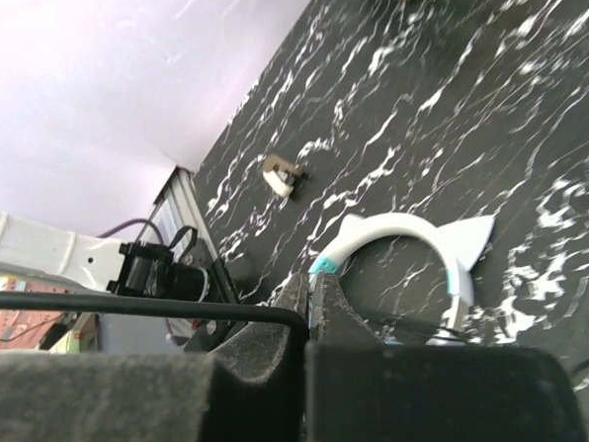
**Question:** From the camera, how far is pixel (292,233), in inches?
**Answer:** 21.6

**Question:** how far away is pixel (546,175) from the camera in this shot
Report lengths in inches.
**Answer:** 12.9

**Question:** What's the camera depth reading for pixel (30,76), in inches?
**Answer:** 27.8

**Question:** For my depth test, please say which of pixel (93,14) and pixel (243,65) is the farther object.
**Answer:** pixel (243,65)

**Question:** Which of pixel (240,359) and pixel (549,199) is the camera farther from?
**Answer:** pixel (549,199)

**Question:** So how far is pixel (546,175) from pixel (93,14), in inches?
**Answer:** 26.8

